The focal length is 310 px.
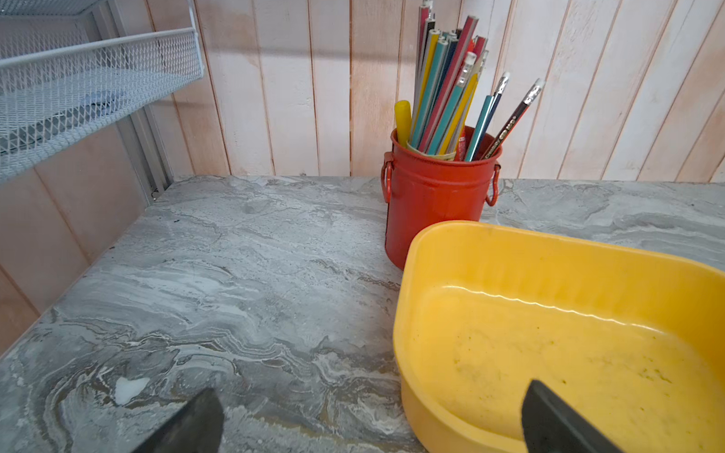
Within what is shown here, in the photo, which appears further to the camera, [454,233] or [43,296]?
[43,296]

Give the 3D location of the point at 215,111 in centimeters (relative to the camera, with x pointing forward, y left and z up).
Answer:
(41.4, 19.6, 14.5)

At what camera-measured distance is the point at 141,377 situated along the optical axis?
223 mm

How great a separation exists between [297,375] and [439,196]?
16.5 cm

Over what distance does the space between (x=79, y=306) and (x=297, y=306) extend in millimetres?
185

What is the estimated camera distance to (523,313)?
10.15 inches

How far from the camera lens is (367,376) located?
0.727 feet

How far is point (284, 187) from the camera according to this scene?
0.432m

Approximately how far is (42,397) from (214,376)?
0.356ft

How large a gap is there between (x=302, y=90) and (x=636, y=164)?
20.49 inches

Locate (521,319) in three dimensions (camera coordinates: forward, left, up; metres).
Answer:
(0.253, -0.134, -0.073)

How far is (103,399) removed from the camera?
0.211 m

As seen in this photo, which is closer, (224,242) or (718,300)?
(718,300)

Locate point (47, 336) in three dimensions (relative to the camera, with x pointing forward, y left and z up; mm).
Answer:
(249, 246, -80)

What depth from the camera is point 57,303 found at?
0.273 m

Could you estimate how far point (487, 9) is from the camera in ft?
1.176

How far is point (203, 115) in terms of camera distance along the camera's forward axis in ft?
1.364

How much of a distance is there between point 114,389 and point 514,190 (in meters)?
0.465

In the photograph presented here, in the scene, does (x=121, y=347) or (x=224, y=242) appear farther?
(x=224, y=242)

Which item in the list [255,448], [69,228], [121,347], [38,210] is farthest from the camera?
[69,228]

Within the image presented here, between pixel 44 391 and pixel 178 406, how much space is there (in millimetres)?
95

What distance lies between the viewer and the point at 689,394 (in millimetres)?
204

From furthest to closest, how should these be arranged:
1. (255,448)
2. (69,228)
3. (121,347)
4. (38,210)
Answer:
(69,228), (38,210), (121,347), (255,448)
